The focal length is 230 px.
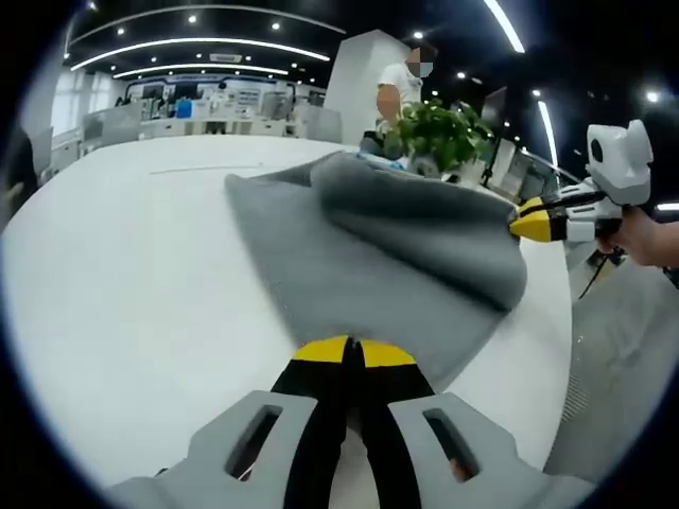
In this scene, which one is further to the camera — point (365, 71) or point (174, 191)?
point (365, 71)

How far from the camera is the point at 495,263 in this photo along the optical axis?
0.558 feet

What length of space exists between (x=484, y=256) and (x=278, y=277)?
17.5 centimetres

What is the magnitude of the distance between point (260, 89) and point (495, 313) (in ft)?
20.56

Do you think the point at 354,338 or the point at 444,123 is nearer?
the point at 354,338

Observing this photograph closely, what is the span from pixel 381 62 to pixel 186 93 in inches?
168.74

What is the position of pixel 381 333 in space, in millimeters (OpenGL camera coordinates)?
(20, -55, -132)

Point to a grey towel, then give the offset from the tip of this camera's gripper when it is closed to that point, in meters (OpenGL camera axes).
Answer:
(372,255), offset (0.025, 0.042, -0.083)

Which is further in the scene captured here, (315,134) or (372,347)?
(315,134)

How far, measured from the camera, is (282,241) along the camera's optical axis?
0.20m

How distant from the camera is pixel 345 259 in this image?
192 mm

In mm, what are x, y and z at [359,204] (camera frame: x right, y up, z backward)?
(11, 43, -227)

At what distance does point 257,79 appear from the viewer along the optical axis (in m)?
4.17

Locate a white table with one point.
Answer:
[127, 276]

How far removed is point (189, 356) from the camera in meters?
0.09

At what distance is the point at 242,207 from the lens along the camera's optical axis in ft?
0.76

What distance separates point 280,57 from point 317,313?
610.5 cm

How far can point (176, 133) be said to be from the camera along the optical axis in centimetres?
161.8

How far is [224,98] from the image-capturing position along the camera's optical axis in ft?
13.04
